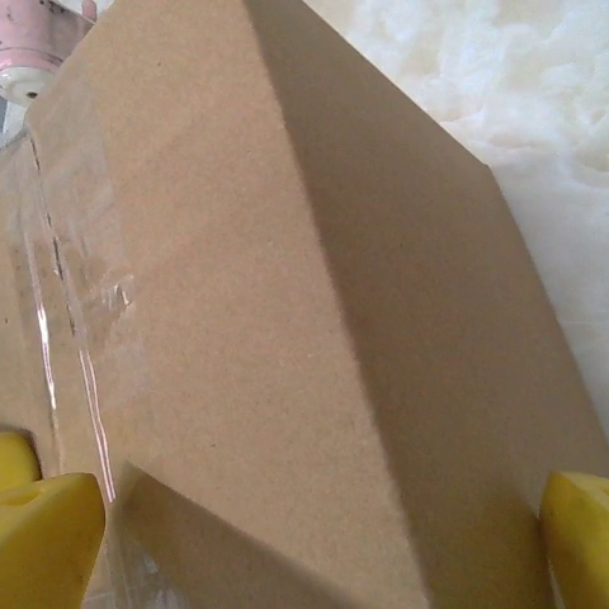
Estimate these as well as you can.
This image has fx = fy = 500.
fingertips to the box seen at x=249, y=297	4.2 cm.
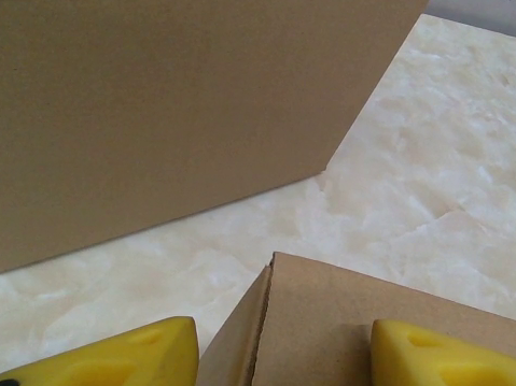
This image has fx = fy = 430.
fingertips to the brown cardboard box seen at x=284, y=370	0.8 cm.
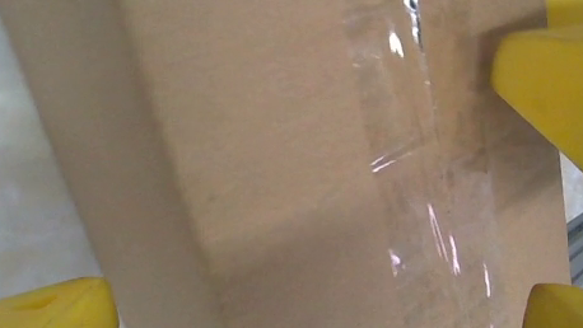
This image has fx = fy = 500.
fingertips to the box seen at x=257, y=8	5.8 cm.
